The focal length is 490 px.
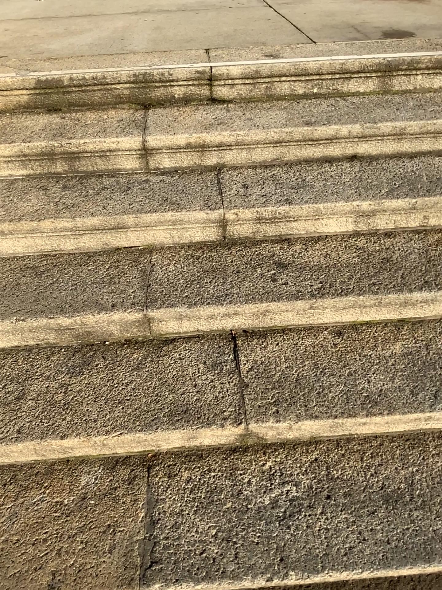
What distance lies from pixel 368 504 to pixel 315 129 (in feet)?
4.07

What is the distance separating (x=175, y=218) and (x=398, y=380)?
2.72ft

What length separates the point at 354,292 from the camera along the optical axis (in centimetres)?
142

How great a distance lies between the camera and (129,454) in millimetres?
1246

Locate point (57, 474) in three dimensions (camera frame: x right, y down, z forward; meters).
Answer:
(-0.42, 0.48, 1.27)

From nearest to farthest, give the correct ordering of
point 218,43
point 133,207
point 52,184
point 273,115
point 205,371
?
point 205,371, point 133,207, point 52,184, point 273,115, point 218,43

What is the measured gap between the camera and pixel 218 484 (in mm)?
1236

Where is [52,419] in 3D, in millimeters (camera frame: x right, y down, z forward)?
(-429, 335, 1251)

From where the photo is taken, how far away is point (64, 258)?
1606mm

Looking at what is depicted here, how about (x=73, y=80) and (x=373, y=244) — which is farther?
(x=73, y=80)

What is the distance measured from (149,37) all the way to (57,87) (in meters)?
0.74

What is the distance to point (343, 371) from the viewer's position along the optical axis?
136 cm

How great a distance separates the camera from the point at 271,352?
4.70ft

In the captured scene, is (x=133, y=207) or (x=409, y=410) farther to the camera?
(x=133, y=207)

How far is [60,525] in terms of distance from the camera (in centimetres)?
116

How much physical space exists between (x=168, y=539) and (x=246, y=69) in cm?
163

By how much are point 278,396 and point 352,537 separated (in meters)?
0.37

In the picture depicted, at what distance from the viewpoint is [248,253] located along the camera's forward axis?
160cm

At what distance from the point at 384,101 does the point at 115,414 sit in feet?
5.14

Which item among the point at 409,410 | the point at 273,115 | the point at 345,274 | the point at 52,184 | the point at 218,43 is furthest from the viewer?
the point at 218,43

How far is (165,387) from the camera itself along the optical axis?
1.33 metres

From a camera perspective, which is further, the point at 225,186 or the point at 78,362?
the point at 225,186

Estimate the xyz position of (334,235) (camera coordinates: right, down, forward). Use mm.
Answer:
(385, -181, 1651)
